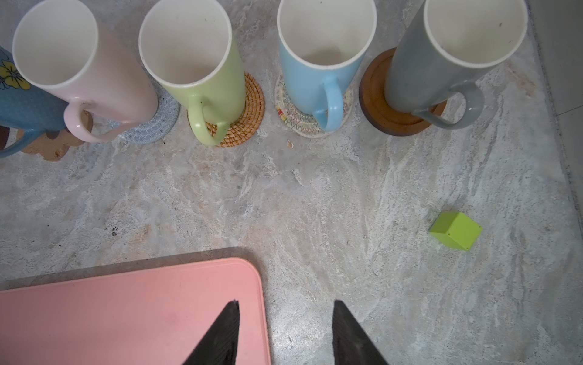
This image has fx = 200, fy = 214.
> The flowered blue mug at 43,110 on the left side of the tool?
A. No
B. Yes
B. Yes
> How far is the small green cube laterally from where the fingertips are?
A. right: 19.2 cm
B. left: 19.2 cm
A. right: 19.2 cm
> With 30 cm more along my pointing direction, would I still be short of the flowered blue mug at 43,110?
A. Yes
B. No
B. No
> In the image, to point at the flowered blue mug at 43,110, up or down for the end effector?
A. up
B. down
A. up
